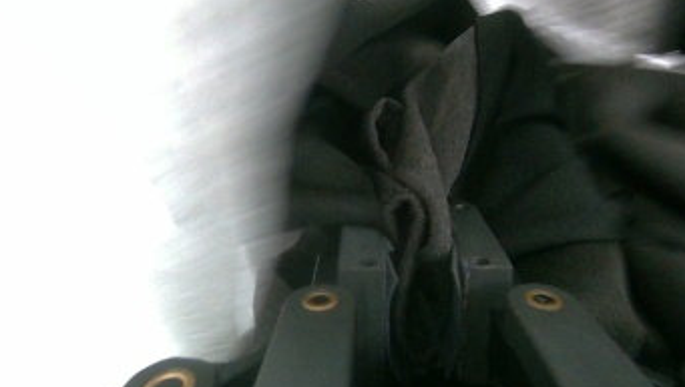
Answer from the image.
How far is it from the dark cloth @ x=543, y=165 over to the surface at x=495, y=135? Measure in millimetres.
roughly 13 mm
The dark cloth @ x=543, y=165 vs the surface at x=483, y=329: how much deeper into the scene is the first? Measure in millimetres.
roughly 26 mm
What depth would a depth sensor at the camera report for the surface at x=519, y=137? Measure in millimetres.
roughly 103 mm
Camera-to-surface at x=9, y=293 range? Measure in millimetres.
roughly 168 mm
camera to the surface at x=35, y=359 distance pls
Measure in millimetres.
roughly 155 mm
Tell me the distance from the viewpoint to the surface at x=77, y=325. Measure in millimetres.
roughly 163 mm
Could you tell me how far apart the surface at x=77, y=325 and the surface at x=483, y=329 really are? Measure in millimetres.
roughly 154 mm
